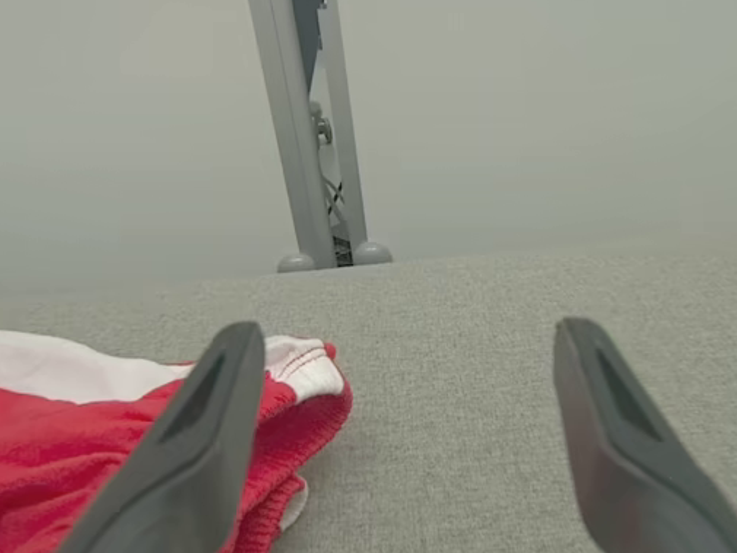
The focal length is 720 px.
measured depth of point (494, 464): 25.1 cm
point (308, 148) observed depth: 67.9 cm
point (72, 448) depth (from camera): 20.0 cm
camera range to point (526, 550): 21.7 cm
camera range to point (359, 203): 70.9 cm
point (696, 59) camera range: 62.9 cm
